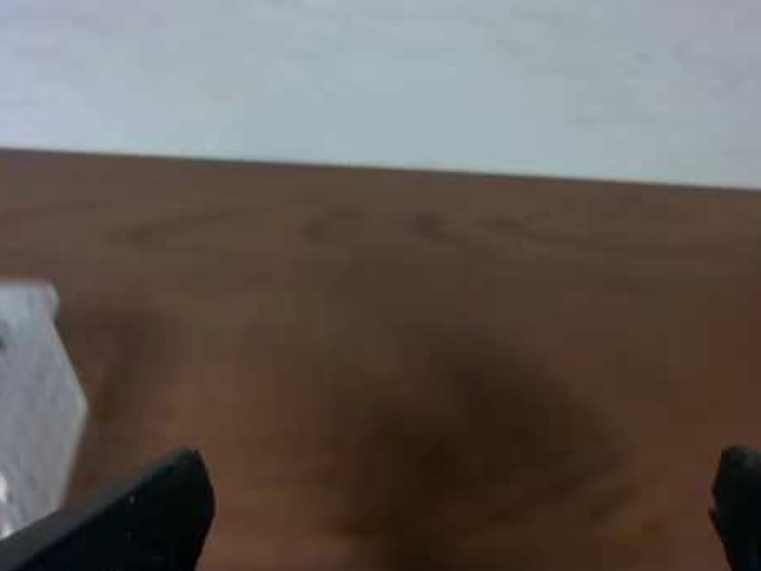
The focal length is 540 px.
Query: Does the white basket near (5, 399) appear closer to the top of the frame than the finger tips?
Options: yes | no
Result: yes
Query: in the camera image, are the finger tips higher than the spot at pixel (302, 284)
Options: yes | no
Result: no
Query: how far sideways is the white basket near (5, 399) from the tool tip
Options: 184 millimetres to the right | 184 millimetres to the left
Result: 184 millimetres to the left
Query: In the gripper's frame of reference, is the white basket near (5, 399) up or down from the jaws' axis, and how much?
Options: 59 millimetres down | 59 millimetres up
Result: 59 millimetres down
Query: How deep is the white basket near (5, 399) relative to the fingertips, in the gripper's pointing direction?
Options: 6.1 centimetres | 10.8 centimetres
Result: 10.8 centimetres
